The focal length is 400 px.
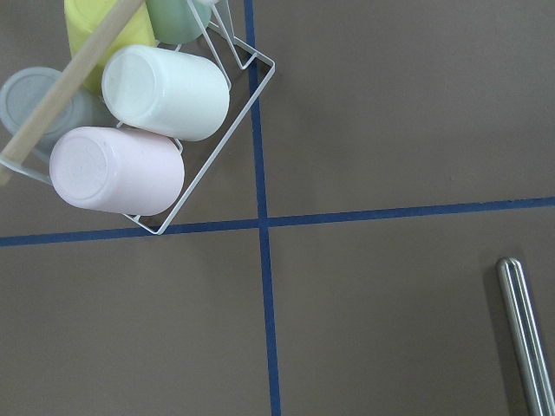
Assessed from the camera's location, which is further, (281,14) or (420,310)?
(281,14)

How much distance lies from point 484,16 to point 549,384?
1.304 feet

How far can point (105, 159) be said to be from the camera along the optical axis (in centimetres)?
27.7

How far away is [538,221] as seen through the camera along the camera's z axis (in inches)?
16.85

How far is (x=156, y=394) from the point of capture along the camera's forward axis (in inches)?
16.27

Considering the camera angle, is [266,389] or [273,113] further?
[273,113]

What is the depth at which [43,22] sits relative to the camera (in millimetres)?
468

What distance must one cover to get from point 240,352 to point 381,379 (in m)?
0.15

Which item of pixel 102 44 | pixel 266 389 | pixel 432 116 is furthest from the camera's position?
pixel 432 116

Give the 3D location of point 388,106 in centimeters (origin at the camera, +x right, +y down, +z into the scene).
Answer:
(12.3, -11.6, 44.7)

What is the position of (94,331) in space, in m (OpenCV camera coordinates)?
(-0.193, 0.127, 0.422)

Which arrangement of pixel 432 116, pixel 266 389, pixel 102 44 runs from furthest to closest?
pixel 432 116, pixel 266 389, pixel 102 44

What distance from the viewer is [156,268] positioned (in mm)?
429

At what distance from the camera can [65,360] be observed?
0.42m

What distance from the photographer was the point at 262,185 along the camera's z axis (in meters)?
0.44

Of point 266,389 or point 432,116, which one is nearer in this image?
point 266,389

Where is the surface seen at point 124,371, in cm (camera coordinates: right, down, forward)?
(-15.9, 16.7, 41.7)

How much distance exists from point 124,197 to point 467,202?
34.4cm

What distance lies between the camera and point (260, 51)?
45.8 cm

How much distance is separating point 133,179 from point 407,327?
30.4 centimetres

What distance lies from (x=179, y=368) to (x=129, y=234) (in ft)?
0.49

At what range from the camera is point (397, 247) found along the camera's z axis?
428 mm

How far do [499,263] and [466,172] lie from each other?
0.10m
